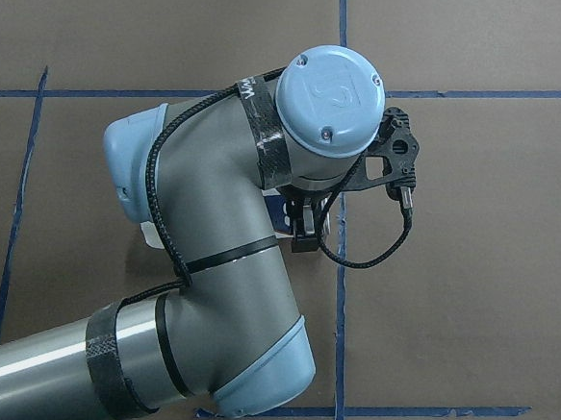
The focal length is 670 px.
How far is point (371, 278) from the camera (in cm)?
81.3
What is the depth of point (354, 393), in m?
0.764
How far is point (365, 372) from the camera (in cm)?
77.1
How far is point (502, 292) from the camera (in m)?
0.804
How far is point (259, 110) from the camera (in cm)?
46.4
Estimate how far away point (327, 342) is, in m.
0.780
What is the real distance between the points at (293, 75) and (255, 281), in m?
0.141
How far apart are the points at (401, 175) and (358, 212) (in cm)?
22.7
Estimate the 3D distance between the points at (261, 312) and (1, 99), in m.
0.630
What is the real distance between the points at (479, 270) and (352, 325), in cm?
16.7
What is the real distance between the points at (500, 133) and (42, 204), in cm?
58.7
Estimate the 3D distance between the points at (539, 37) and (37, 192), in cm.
69.3
